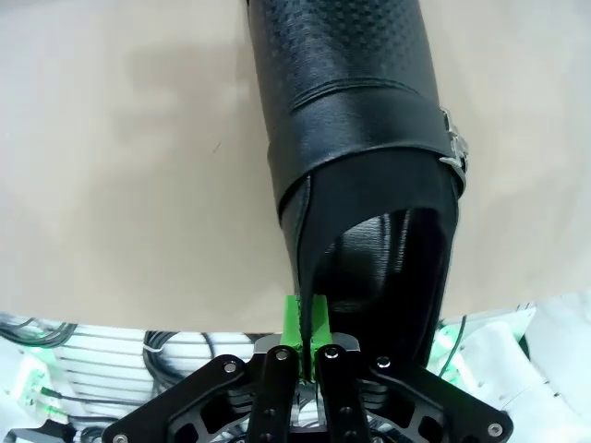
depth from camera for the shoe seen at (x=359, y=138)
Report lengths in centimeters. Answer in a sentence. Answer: From where the picture was taken, the shoe seen at (x=359, y=138) is about 10.2 centimeters away.
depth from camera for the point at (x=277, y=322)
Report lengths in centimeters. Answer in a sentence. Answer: From where the picture was taken, the point at (x=277, y=322) is about 23.4 centimeters away.
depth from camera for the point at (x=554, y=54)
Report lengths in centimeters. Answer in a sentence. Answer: From where the picture was taken, the point at (x=554, y=54) is about 17.8 centimeters away.
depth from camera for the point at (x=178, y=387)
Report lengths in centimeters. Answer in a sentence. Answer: From where the picture was taken, the point at (x=178, y=387) is about 9.1 centimeters away.
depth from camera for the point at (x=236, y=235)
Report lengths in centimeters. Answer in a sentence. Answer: From where the picture was taken, the point at (x=236, y=235) is about 19.8 centimeters away.
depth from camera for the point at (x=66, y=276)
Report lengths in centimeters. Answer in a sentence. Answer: From where the picture was taken, the point at (x=66, y=276) is about 18.7 centimeters away.
